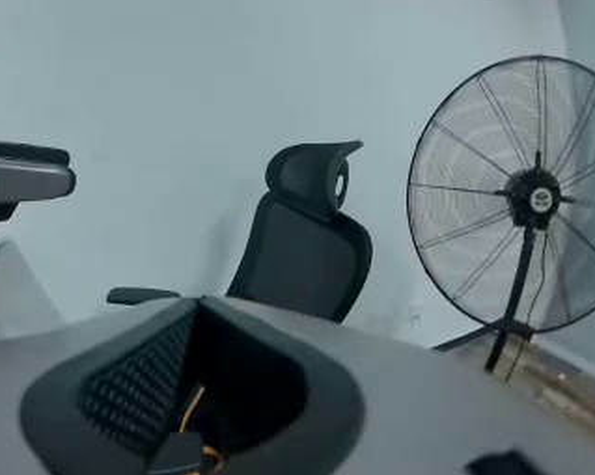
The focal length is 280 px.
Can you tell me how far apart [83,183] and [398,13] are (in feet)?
4.876

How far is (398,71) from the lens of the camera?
111.7 cm

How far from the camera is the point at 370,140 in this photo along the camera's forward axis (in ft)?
3.738

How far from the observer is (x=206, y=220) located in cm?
95.1

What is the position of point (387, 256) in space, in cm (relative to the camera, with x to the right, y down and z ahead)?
(39.9, 8.9, 134.0)

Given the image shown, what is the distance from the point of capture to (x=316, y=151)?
26.17 inches

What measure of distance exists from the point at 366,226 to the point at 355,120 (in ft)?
1.430

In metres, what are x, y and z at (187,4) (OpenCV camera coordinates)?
(-0.326, -0.785, 0.693)

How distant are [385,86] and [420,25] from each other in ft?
1.348

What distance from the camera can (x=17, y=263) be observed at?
0.710m

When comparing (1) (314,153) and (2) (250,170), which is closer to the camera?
(1) (314,153)

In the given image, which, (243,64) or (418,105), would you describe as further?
(418,105)

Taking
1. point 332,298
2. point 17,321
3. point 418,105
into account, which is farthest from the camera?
point 418,105

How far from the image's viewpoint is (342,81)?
3.338 ft

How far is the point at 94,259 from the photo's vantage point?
32.63 inches

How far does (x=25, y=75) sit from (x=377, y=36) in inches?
54.93

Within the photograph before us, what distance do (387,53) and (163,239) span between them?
1.177 metres

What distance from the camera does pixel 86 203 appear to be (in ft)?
2.497

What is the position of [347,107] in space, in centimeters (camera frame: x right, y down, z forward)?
(21.8, -49.1, 105.7)

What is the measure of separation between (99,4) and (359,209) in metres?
1.260

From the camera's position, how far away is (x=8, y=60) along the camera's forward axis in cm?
47.9

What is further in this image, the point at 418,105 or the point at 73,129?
the point at 418,105

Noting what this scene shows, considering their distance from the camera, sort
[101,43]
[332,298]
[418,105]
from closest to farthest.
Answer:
[332,298] → [101,43] → [418,105]
